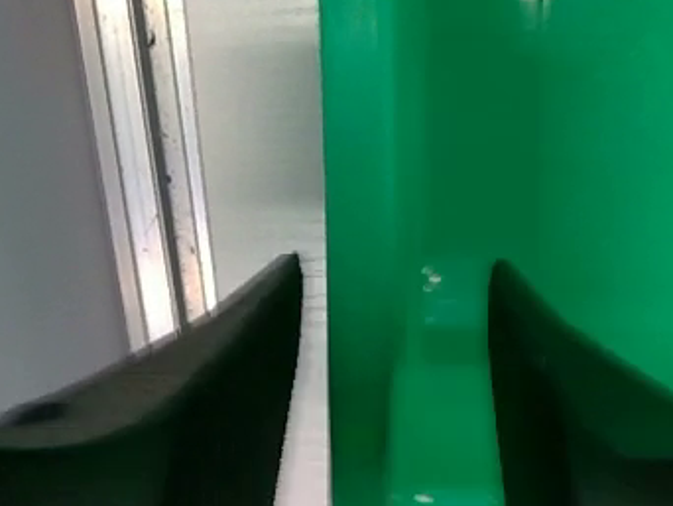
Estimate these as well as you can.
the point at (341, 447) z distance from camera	4.8 in
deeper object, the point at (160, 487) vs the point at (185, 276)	the point at (185, 276)
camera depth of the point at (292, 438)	8.9 in
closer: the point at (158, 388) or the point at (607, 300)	the point at (158, 388)
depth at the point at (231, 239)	8.0 in
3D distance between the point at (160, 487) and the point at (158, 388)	0.6 in
